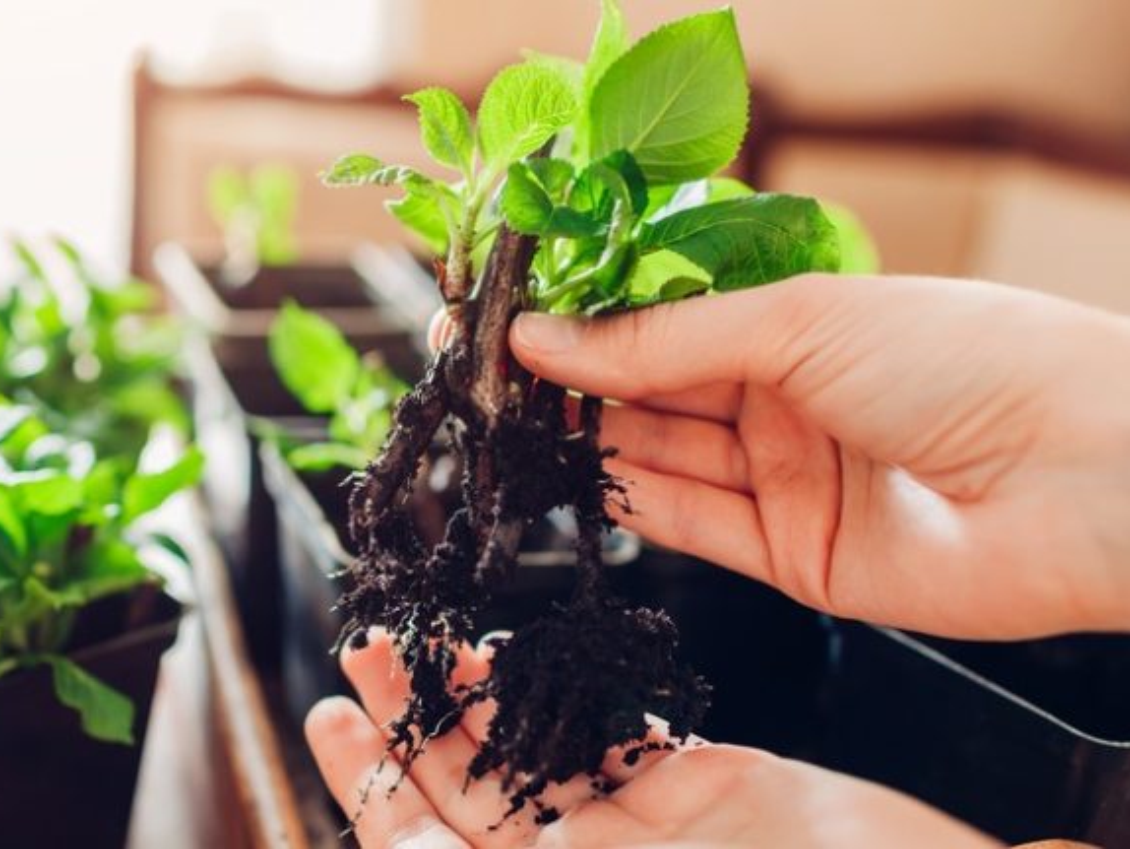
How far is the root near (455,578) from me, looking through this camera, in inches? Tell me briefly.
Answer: I'd estimate 13.5 inches.
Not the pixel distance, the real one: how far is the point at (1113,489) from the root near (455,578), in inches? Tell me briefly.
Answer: ~5.6 inches
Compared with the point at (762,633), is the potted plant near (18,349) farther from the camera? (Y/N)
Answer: Y
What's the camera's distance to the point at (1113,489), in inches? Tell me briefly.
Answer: It's roughly 13.0 inches from the lens.
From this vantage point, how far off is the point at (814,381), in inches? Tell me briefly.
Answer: The depth is 13.7 inches.
